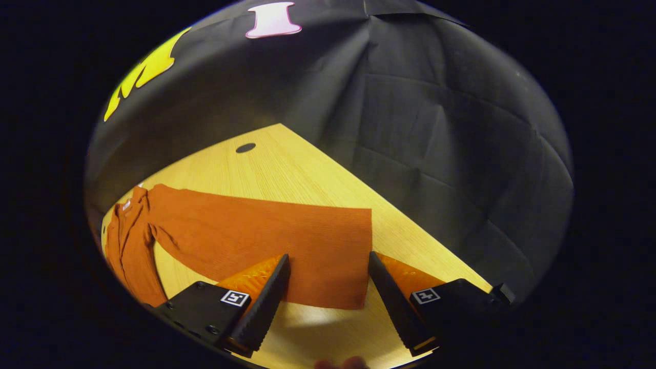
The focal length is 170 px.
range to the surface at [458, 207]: 43 centimetres
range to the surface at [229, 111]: 40 centimetres
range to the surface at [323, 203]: 21 centimetres
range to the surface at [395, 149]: 55 centimetres
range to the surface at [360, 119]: 59 centimetres
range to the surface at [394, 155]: 56 centimetres
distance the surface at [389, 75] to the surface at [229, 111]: 54 centimetres
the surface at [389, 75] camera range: 41 centimetres
